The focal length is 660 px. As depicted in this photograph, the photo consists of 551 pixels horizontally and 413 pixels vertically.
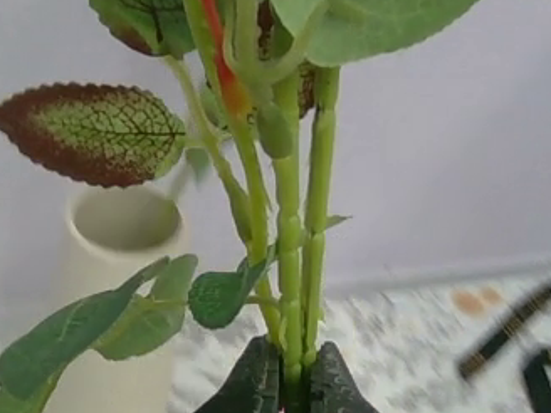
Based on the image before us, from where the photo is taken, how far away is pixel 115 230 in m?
0.426

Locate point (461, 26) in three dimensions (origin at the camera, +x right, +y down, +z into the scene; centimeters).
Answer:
(15.5, -14.9, 55.5)

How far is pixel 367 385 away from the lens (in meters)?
0.616

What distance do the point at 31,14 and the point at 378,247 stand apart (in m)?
0.424

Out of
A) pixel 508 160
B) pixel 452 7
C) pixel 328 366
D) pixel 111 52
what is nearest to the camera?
pixel 452 7

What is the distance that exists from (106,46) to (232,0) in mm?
393

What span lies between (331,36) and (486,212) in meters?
0.697

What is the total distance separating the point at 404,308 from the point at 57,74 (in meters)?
0.437

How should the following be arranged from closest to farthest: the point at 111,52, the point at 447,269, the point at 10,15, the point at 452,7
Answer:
1. the point at 452,7
2. the point at 10,15
3. the point at 111,52
4. the point at 447,269

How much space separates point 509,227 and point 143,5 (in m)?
0.753

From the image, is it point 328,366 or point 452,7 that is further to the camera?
point 328,366

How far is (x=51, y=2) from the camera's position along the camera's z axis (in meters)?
0.426

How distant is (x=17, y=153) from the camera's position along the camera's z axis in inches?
19.17

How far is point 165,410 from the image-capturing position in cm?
50.1

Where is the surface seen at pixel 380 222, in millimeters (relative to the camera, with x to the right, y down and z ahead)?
(111, 18, 688)

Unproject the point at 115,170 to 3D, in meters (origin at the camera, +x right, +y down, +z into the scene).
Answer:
(-0.026, -0.006, 0.108)

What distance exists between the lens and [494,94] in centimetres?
62.3

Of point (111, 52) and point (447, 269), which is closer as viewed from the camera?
point (111, 52)

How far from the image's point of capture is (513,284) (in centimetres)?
79.9

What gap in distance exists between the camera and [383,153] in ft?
2.038

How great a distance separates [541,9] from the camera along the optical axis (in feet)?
1.884

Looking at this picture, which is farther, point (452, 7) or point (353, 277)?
point (353, 277)
